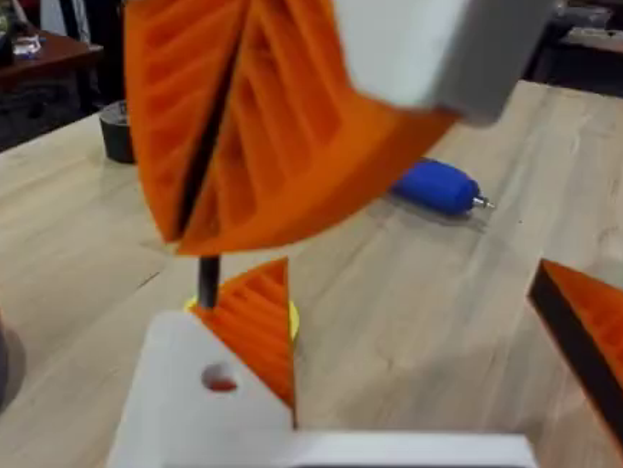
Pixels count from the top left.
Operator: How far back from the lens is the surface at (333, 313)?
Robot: Approx. 41.8 centimetres
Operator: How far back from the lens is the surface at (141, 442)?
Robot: Approx. 11.1 centimetres
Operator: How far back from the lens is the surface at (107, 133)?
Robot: Approx. 60.2 centimetres
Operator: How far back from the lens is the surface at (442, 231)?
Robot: Approx. 52.3 centimetres
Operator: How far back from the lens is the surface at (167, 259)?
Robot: Approx. 46.5 centimetres
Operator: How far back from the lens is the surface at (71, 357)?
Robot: Approx. 36.6 centimetres
